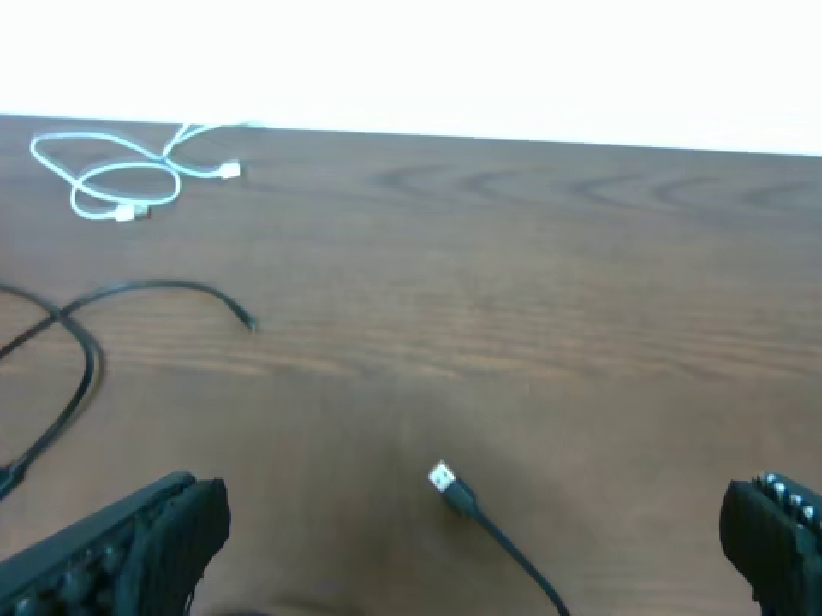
how far do the fingers have to go forward to get to the small plug at (0, 481)
Give it in inches. Answer in JSON.
Answer: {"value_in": 6.6}
Find the left/right offset of the small plug at (0, 481) relative to the tips of the gripper. Give it in inches. Answer in JSON. Use signs: + is left.
Answer: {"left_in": 10.7}
